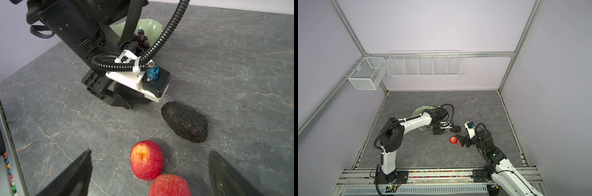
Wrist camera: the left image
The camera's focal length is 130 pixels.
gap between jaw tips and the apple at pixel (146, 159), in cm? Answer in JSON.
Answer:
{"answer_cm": 11.3}
